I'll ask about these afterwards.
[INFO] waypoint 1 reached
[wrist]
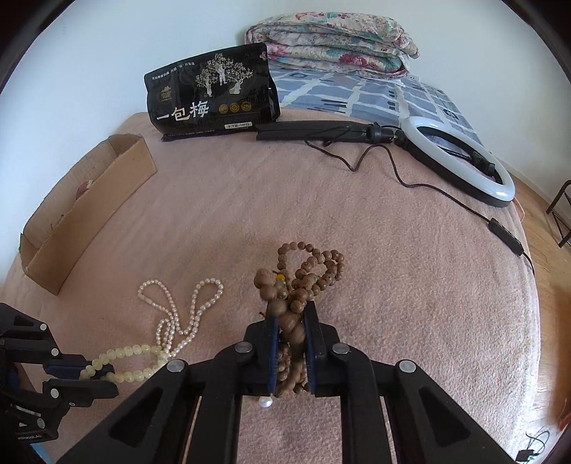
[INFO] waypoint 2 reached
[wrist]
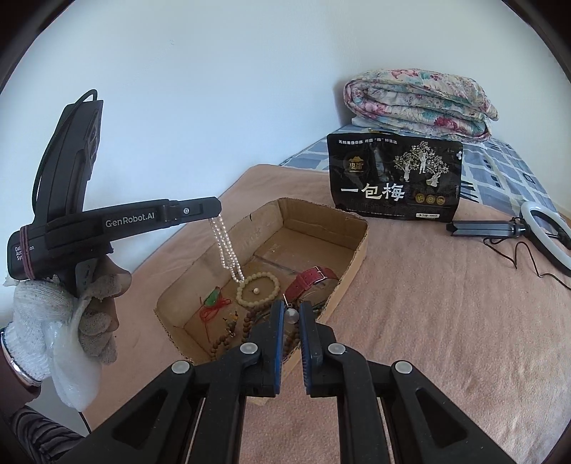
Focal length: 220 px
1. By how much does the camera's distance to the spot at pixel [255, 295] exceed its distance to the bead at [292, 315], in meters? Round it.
approximately 0.16 m
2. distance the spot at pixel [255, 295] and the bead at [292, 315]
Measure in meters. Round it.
approximately 0.17 m
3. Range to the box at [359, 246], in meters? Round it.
approximately 0.24 m
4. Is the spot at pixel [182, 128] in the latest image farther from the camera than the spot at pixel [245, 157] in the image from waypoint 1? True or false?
true
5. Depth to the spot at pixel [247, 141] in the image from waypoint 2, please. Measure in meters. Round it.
approximately 0.57 m
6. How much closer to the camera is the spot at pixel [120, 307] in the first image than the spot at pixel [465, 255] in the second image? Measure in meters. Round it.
0.11 m
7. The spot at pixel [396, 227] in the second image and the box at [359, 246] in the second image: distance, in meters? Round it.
approximately 0.15 m
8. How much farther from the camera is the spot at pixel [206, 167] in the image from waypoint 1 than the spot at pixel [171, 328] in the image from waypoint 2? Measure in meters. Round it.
0.04 m
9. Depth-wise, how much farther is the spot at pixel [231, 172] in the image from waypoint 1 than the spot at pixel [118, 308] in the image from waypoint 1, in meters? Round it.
approximately 0.10 m
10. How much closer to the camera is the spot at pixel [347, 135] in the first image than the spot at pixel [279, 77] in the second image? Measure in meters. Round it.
0.28 m
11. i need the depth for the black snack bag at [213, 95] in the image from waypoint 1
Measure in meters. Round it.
approximately 0.28 m
